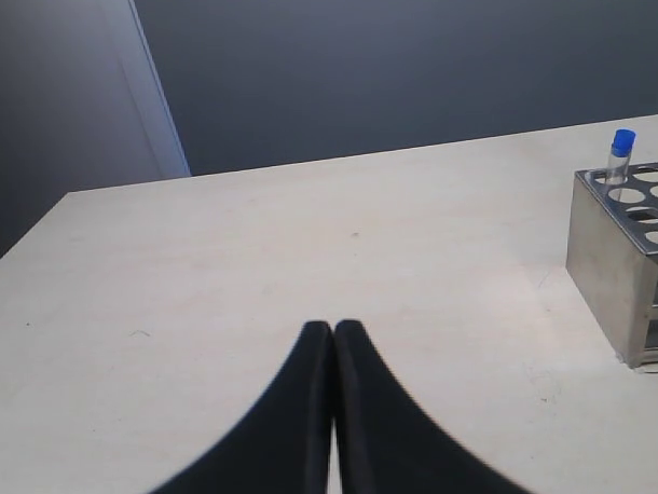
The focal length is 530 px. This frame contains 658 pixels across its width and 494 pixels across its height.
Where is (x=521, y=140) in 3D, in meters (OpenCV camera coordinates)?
(0.245, -0.136, 0.675)

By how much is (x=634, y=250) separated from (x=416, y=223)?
0.241 metres

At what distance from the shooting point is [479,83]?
967mm

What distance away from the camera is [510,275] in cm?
45.0

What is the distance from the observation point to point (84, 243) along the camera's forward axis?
0.618 meters

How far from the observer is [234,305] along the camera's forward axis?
0.473 metres

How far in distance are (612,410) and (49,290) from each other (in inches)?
19.79

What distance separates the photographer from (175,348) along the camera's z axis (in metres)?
0.437

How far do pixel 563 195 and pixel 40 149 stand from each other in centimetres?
94.3

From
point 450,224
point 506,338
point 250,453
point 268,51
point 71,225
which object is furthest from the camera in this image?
point 268,51

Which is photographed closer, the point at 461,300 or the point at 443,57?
the point at 461,300

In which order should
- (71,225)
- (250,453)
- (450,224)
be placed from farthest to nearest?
(71,225), (450,224), (250,453)

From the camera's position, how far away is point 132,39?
0.913 metres

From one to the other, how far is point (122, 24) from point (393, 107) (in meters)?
0.498

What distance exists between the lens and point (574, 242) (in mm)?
420

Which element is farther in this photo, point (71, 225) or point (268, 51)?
point (268, 51)

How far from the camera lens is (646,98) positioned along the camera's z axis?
97.3 centimetres

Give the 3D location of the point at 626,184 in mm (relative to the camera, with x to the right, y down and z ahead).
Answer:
(211, -44, 381)

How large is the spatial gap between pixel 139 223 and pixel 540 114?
29.83 inches

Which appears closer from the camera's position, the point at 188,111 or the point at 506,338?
the point at 506,338

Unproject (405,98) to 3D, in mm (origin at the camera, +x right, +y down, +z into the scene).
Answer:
(142, -277, 982)

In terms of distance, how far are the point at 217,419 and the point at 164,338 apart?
11.0cm

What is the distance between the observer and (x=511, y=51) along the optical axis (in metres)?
0.930
